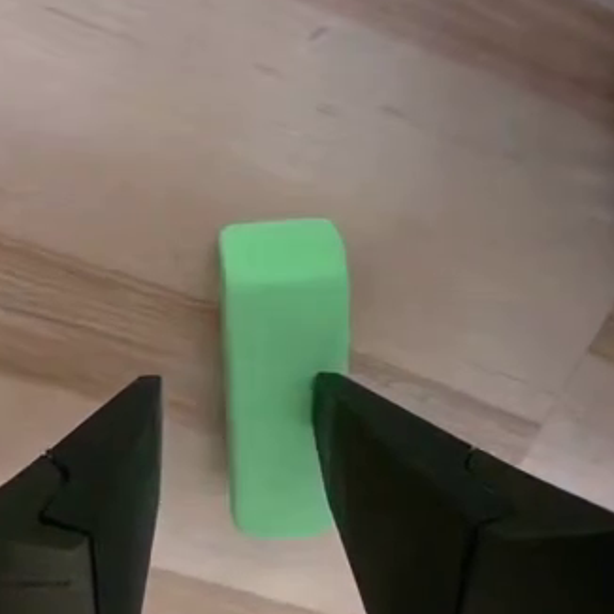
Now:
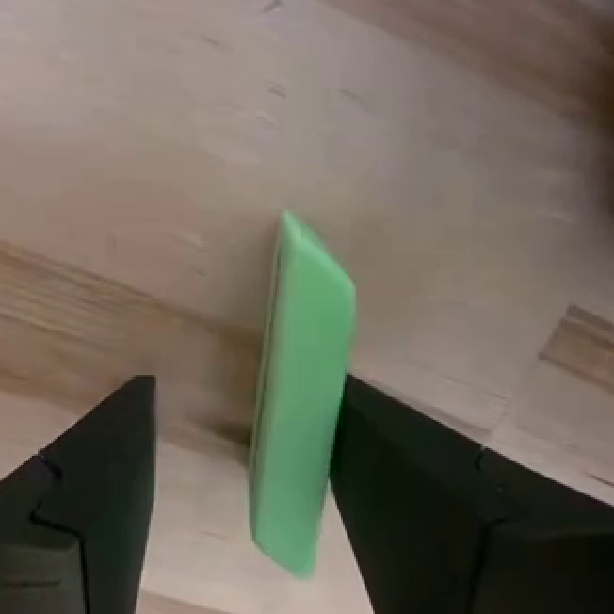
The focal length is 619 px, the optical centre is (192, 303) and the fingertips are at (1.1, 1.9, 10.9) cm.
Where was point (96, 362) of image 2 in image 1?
[160, 365]
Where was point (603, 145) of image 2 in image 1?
out of view
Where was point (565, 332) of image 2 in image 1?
out of view
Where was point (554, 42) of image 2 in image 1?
[591, 52]
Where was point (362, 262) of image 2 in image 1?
[402, 267]
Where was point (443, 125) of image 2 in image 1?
[482, 135]
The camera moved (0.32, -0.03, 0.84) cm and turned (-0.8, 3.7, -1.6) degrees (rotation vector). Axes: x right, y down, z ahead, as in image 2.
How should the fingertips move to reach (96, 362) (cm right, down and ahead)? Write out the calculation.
In image 1: (160, 365)
Lens distortion: small
Without the rotation = (160, 365) rotated by (0.8, -3.7, 1.6) degrees = (118, 355)
Disparity in x = 118 - 96 = 22 px
Pixels from centre = 118 - 192 = -74 px
Depth = (focal length * move right - pixels from centre * move ahead) / disparity = (619 * 0.32 - (-74) * 0.84) / 22 = (198.08 - (-62.16)) / 22 = 260.24 / 22 = 11.8 cm
Right of the camera = (x - centre x) * depth / focal length = (96 - 192) * 11.8 / 619 = -1.8 cm
Down from the camera = (y - centre y) * depth / focal length = (362 - 303) * 11.8 / 619 = 1.1 cm
From the fingertips = (right, down, depth) - fingertips = (-1.8, 1.1, 11.8) - (1.1, 1.9, 10.9) = (-2.9, -0.8, 0.9) cm
Would the fingertips close on that exact spot? maybe
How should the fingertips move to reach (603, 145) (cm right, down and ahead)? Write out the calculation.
In image 1: out of view, so can't triangulate
Depth ~ 10.6 cm
Right of the camera = (x - centre x) * depth / focal length = (603 - 192) * 10.6 / 619 = 7.0 cm
Down from the camera = (y - centre y) * depth / focal length = (145 - 303) * 10.6 / 619 = -2.7 cm
From the fingertips = (right, down, depth) - fingertips = (7.0, -2.7, 10.6) - (1.1, 1.9, 10.9) = (5.9, -4.6, -0.3) cm
Would the fingertips close on that exact spot? no
